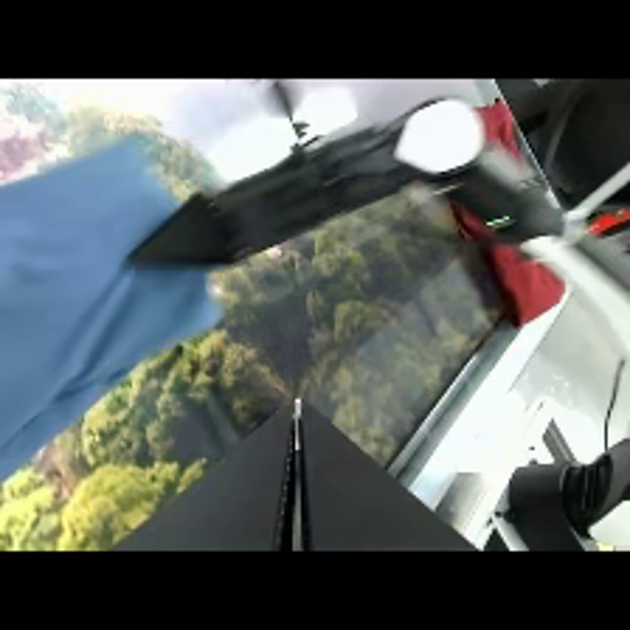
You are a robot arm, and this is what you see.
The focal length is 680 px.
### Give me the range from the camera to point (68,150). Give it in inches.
22.9 in

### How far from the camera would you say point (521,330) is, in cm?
100.9 cm

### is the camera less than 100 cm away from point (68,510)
yep

